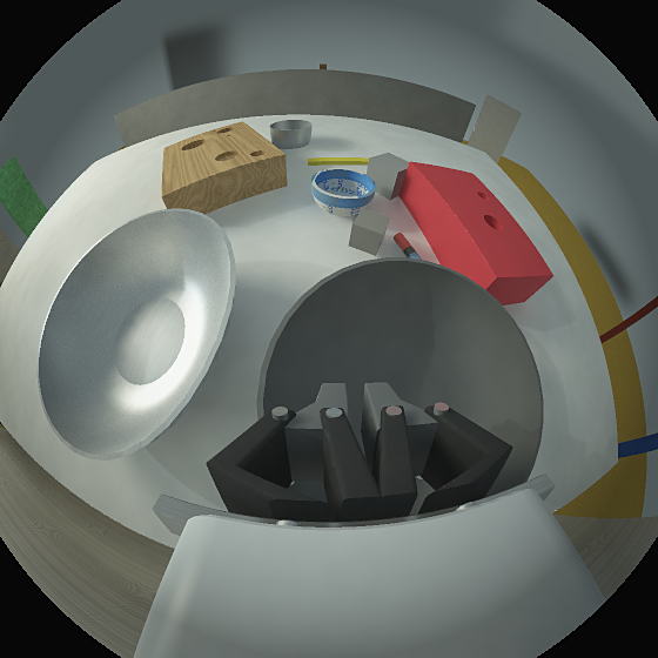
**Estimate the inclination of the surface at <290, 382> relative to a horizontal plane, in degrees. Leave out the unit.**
50

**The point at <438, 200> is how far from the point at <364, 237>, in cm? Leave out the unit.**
8.5

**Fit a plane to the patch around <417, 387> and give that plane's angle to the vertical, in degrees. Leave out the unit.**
90

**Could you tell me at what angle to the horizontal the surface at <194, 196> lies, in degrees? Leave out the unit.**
90

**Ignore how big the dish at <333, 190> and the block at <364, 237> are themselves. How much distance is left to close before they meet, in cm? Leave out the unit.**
1.2

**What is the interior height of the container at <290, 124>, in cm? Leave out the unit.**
2.8

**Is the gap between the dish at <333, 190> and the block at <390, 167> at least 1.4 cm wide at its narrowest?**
Yes.

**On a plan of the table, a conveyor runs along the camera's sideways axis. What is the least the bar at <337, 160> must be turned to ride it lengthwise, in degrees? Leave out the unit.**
11

